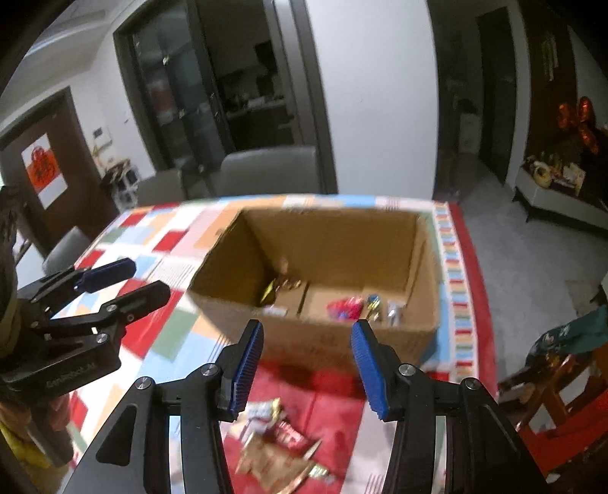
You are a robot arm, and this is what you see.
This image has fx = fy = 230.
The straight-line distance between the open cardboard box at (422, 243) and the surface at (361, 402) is 19.8 cm.
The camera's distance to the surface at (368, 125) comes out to 106.6 cm.
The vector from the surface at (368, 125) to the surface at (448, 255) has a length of 99.3 cm.
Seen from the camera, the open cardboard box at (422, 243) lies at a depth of 22.6 cm.
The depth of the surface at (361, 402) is 24.2 cm.
